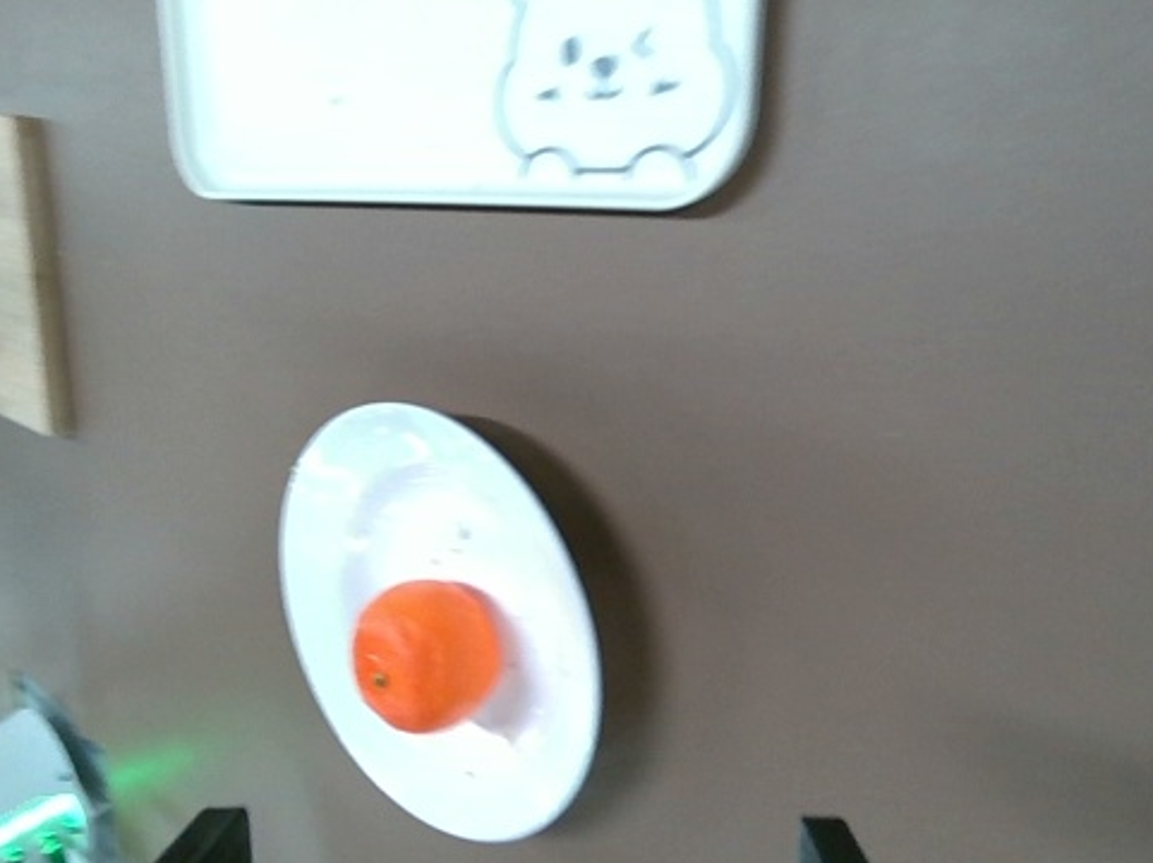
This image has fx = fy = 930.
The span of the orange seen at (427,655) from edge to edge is 0.074m.
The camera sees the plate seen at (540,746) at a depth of 0.447m.
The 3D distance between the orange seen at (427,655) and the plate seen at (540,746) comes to 0.071m.
